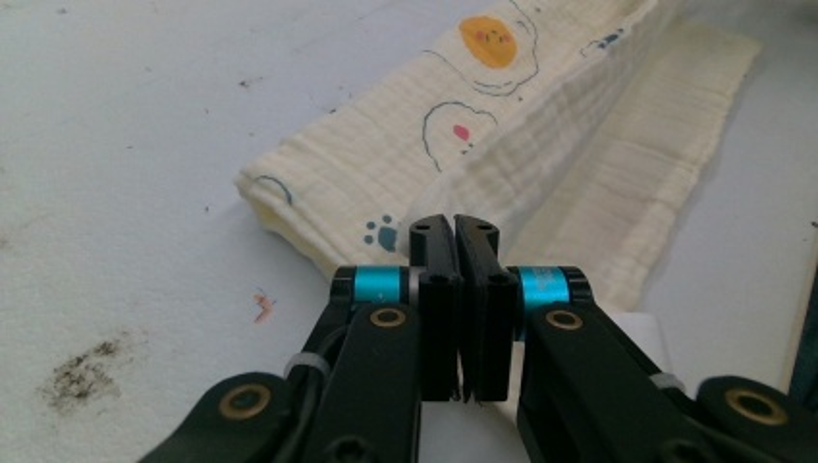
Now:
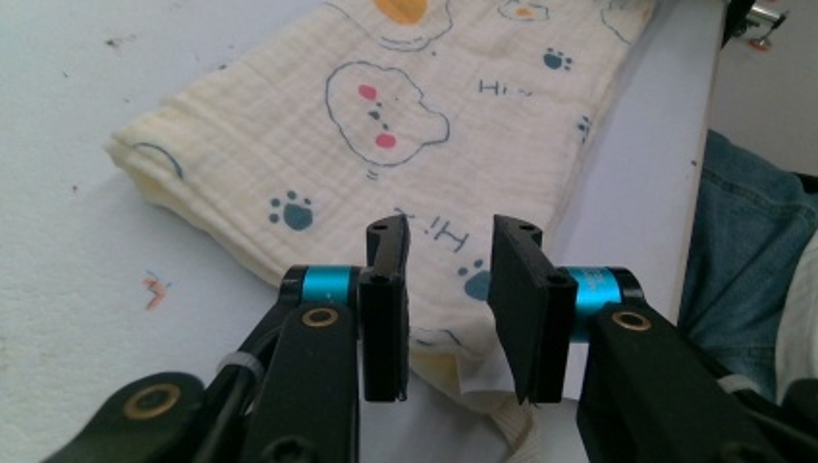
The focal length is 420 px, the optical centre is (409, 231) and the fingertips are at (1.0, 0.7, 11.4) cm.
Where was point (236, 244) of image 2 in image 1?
[333, 263]
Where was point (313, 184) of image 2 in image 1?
[407, 209]
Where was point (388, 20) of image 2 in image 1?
[480, 64]
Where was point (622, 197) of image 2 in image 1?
[721, 254]
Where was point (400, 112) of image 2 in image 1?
[490, 152]
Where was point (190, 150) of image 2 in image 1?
[300, 180]
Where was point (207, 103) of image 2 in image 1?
[318, 140]
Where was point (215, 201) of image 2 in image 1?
[317, 223]
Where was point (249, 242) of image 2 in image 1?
[345, 261]
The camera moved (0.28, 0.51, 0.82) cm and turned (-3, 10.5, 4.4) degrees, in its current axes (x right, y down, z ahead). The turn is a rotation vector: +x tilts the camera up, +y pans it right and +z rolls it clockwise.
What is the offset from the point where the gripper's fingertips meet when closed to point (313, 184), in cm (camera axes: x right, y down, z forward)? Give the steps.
Same point in image 1: (407, 209)
Lens distortion: small
Without the rotation = (407, 209) rotated by (3, -10.5, -4.4) degrees = (326, 189)
Parallax in x = 326 - 313 = 13 px
Pixels from centre = 326 - 409 = -83 px
Depth = (focal length * move right - pixels from centre * move ahead) / parallax = (420 * 0.28 - (-83) * 0.82) / 13 = (117.6 - (-68.06)) / 13 = 185.66 / 13 = 14.3 cm
Right of the camera = (x - centre x) * depth / focal length = (313 - 409) * 14.3 / 420 = -3.3 cm
Down from the camera = (y - centre y) * depth / focal length = (184 - 231) * 14.3 / 420 = -1.6 cm
From the fingertips = (right, down, depth) - fingertips = (-3.3, -1.6, 14.3) - (1.0, 0.7, 11.4) = (-4.3, -2.3, 2.9) cm
Between the fingers? no
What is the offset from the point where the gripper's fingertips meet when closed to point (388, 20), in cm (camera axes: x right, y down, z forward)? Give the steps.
Same point in image 1: (480, 64)
Lens distortion: small
Without the rotation = (480, 64) rotated by (3, -10.5, -4.4) degrees = (389, 38)
Parallax in y = 38 - 20 = 18 px
Pixels from centre = 38 - 231 = -193 px
Depth = (focal length * move down - pixels from centre * move ahead) / parallax = (420 * 0.51 - (-193) * 0.82) / 18 = (214.2 - (-158.26)) / 18 = 372.46 / 18 = 20.7 cm
Right of the camera = (x - centre x) * depth / focal length = (388 - 409) * 20.7 / 420 = -1.0 cm
Down from the camera = (y - centre y) * depth / focal length = (20 - 231) * 20.7 / 420 = -10.4 cm
From the fingertips = (right, down, depth) - fingertips = (-1.0, -10.4, 20.7) - (1.0, 0.7, 11.4) = (-2.0, -11.1, 9.3) cm
Between the fingers? no
